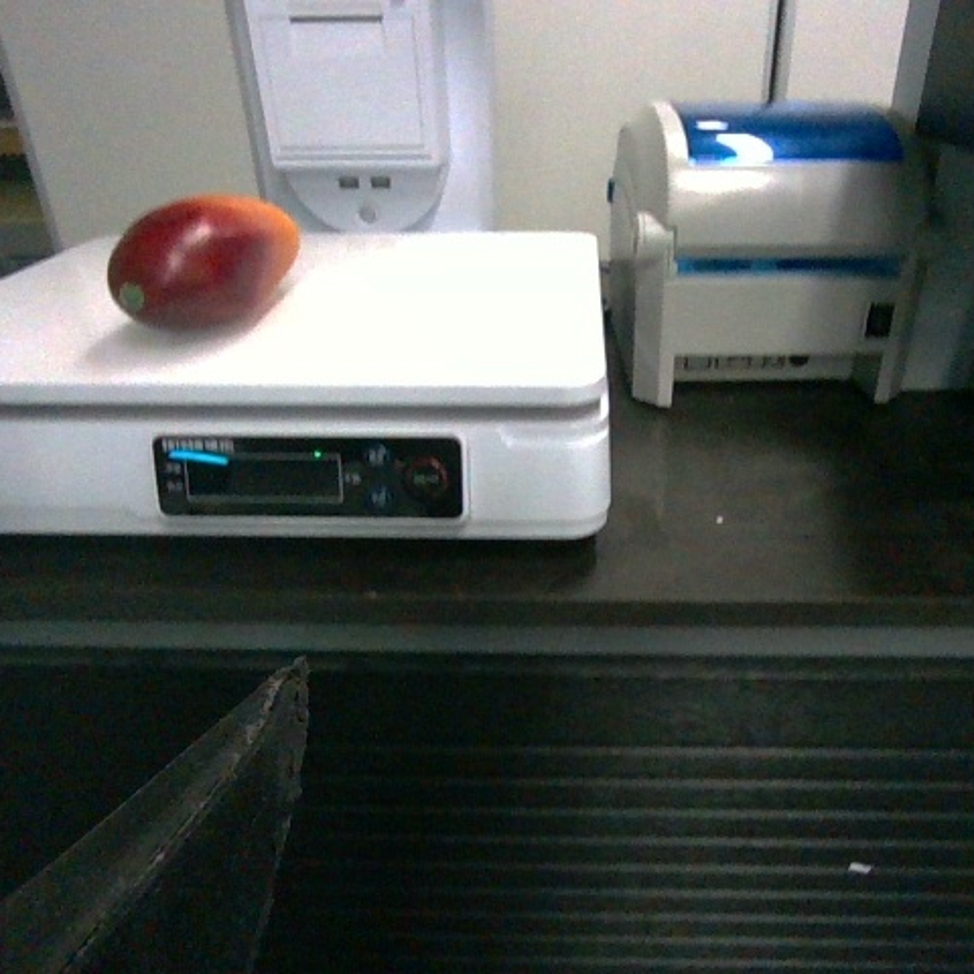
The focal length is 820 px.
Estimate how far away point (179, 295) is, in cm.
35.4
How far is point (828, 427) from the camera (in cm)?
49.9
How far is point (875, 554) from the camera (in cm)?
38.0
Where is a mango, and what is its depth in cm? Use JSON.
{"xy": [203, 256], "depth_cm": 36.0}
